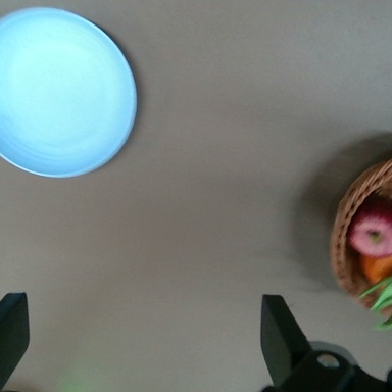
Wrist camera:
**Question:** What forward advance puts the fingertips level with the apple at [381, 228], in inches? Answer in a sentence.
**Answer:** Depth-wise, along the approach, the apple at [381, 228] lies in front of the fingers by 11.6 in.

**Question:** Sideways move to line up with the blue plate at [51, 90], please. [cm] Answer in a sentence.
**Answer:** The lateral offset of the blue plate at [51, 90] from the gripper fingertips is 13.6 cm to the left.

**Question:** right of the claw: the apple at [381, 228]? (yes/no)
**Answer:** yes

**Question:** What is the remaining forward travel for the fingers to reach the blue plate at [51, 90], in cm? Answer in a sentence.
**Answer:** Measured along the approach axis, the fingertips are short of the blue plate at [51, 90] by 33.5 cm.

